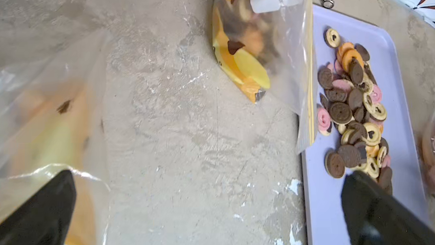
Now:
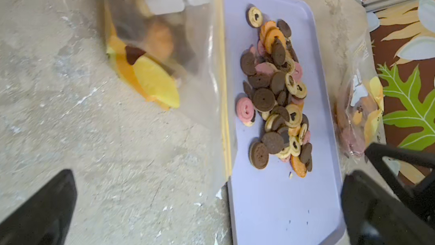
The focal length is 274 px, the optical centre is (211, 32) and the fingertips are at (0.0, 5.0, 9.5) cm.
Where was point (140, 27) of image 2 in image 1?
[241, 26]
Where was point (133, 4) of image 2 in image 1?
[236, 9]
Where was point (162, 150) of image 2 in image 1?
[248, 135]
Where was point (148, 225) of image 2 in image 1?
[235, 193]
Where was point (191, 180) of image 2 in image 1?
[270, 168]
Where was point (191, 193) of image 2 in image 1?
[270, 179]
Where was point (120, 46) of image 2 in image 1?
[224, 40]
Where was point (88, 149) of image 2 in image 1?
[195, 118]
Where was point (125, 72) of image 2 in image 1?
[226, 60]
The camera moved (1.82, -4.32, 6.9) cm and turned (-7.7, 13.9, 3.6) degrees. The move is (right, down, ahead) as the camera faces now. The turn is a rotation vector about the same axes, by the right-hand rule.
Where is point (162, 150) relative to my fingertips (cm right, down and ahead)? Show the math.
In image 1: (248, 135)
Lens distortion: small
Corrected for the turn = (248, 135) rotated by (7.7, -13.9, -3.6) degrees = (186, 94)
Parallax in y = 94 - 150 = -56 px
Pixels from centre = 94 - 32 = 62 px
Depth = (focal length * move down - pixels from centre * move ahead) / parallax = (274 * (-4.32) - 62 * 6.9) / (-56) = (-1183.68 - 427.8) / (-56) = -1611.48 / (-56) = 28.8 cm
Right of the camera ~ -5.2 cm
Down from the camera ~ 11.6 cm
Offset = (right, down, depth) - fingertips = (-5.2, 11.6, 28.8) - (0.0, 5.0, 9.5) = (-5.2, 6.6, 19.3) cm
If I closed now, would that point be between the fingertips? no
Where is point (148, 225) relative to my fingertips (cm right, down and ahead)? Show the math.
In image 1: (235, 193)
Lens distortion: small
Corrected for the turn = (235, 193) rotated by (7.7, -13.9, -3.6) degrees = (177, 148)
Parallax in y = 148 - 225 = -77 px
Pixels from centre = 148 - 32 = 116 px
Depth = (focal length * move down - pixels from centre * move ahead) / parallax = (274 * (-4.32) - 116 * 6.9) / (-77) = (-1183.68 - 800.4) / (-77) = -1984.08 / (-77) = 25.8 cm
Right of the camera ~ -5.9 cm
Down from the camera ~ 17.0 cm
Offset = (right, down, depth) - fingertips = (-5.9, 17.0, 25.8) - (0.0, 5.0, 9.5) = (-5.9, 12.0, 16.3) cm
If I closed now, would that point be between the fingertips? no
